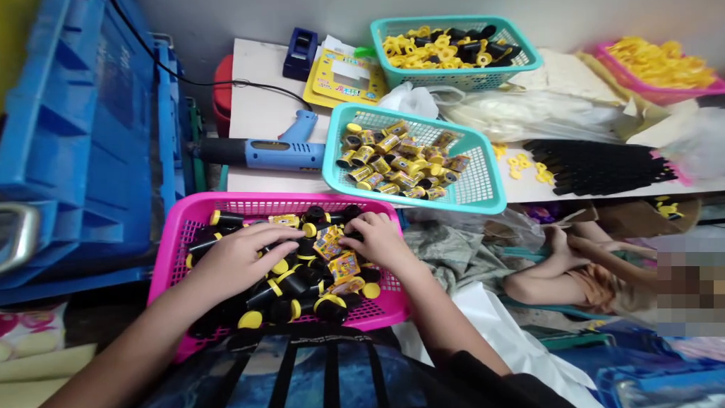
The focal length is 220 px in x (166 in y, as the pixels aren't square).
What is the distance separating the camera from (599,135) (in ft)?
2.435

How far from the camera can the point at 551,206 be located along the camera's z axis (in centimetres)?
85.2

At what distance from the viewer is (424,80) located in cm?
51.1

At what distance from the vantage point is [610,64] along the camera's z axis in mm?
705

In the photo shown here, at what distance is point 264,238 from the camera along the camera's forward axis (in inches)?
8.70

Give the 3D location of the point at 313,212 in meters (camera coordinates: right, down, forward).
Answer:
(-0.085, 0.018, 0.372)

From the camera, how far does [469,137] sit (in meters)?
0.524

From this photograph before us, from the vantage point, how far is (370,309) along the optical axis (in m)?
0.366

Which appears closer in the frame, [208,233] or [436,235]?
[208,233]

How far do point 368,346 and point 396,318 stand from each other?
0.141 metres

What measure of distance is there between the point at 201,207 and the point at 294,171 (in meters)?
0.170

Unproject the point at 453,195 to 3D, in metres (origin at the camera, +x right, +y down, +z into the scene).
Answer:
(0.202, -0.027, 0.538)

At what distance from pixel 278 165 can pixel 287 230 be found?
0.623 feet

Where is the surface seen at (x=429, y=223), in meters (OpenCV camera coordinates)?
(0.204, 0.077, 0.732)

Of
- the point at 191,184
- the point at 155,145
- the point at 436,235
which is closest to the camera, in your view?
the point at 155,145

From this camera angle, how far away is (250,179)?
0.391 metres

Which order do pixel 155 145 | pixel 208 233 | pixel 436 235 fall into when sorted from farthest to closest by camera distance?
pixel 436 235 → pixel 155 145 → pixel 208 233

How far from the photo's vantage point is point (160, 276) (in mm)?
242

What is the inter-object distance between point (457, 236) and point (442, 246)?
7.0cm

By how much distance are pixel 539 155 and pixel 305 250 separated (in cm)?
75.9

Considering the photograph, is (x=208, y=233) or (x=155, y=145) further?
(x=155, y=145)

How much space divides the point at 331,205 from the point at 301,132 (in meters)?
0.206
